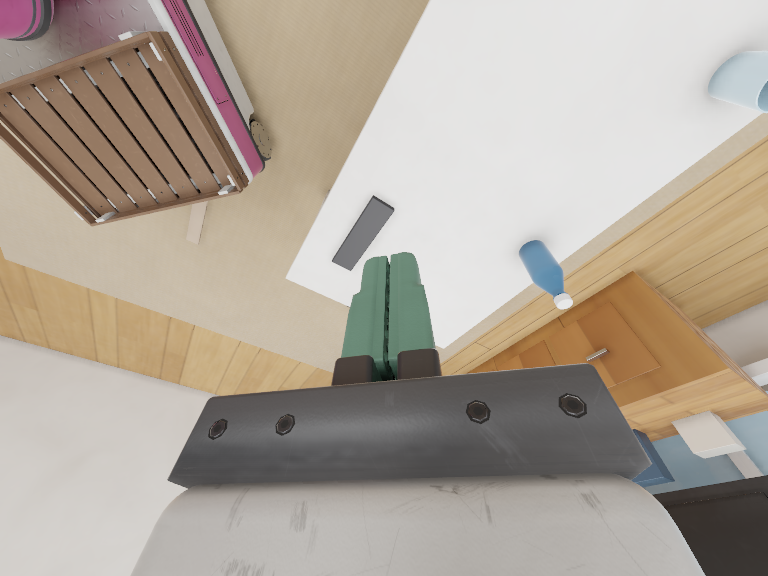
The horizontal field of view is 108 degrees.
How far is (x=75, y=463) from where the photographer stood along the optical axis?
63.76 inches

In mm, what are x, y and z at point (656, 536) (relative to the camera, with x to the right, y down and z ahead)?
(38, 35, 40)

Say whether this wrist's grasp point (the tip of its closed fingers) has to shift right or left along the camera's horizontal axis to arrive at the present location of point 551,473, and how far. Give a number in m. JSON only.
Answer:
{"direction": "right", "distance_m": 0.024}

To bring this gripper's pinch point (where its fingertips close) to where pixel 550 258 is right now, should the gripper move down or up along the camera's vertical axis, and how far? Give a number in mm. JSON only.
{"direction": "up", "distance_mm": 61}

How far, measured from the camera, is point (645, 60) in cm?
42.8

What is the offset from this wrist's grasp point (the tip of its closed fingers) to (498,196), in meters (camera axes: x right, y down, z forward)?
(0.230, -0.188, 0.448)

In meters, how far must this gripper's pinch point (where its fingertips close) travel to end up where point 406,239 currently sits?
0.539

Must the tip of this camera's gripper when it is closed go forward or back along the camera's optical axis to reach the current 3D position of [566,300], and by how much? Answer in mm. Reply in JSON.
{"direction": "forward", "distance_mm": 393}

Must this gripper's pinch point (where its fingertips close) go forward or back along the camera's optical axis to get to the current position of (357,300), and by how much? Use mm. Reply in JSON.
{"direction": "back", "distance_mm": 30}

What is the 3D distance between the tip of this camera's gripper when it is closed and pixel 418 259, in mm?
573

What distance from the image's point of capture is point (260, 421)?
0.067 metres

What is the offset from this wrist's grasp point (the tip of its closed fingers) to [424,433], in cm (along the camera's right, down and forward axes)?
(0.2, 3.0, -7.4)

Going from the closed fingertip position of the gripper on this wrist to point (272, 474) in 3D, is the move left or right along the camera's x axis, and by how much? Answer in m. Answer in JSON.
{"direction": "left", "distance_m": 0.029}

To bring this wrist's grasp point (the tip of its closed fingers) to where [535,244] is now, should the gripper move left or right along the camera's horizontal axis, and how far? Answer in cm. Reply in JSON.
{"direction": "right", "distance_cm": 33.3}

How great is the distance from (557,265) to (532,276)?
0.050 meters

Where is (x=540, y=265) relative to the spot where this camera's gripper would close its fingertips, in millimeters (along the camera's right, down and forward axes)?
(319, -46, 453)

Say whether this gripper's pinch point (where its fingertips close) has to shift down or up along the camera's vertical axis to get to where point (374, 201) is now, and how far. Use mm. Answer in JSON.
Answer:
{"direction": "up", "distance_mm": 179}

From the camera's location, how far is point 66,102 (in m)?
0.660

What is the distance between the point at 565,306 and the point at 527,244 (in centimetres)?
17.3
